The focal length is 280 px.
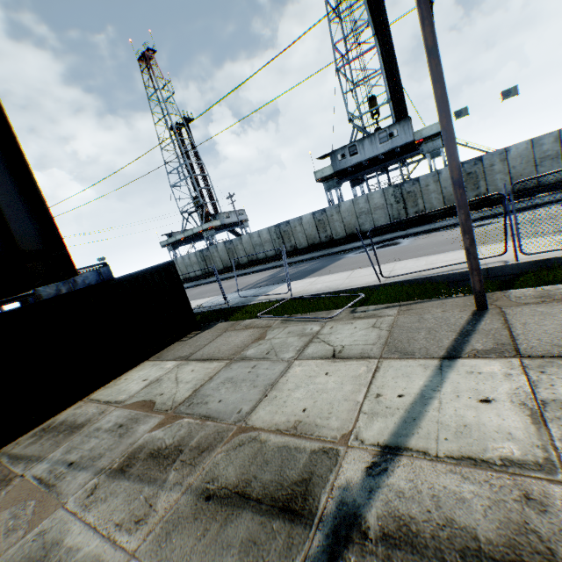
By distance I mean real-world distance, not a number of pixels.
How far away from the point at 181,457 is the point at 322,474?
236cm

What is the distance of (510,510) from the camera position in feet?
7.95

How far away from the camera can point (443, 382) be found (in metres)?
4.18

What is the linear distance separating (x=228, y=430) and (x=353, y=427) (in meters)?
2.07

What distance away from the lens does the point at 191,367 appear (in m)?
7.83

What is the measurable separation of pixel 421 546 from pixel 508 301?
535cm

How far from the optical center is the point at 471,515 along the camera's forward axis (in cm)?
247

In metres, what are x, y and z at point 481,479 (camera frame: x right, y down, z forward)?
(1.95, 1.93, 2.73)

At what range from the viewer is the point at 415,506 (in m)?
2.69

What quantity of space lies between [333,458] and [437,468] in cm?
116

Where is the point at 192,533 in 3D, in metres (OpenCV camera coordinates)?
(-0.98, 2.80, 3.12)

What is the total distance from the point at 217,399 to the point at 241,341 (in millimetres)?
2975

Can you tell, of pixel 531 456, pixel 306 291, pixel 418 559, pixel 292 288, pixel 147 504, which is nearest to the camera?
pixel 418 559

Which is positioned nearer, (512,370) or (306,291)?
(512,370)

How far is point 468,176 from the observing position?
18.5 m

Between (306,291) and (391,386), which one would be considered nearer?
(391,386)

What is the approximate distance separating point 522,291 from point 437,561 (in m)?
5.91

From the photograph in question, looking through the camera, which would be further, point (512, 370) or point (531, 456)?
point (512, 370)

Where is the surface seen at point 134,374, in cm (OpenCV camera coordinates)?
(-454, 291, 873)

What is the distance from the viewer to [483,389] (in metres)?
3.82

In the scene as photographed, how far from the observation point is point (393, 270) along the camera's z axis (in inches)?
438

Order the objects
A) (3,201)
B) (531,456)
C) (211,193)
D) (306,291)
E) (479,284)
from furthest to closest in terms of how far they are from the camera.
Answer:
(211,193)
(306,291)
(479,284)
(531,456)
(3,201)

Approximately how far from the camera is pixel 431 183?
1969 cm
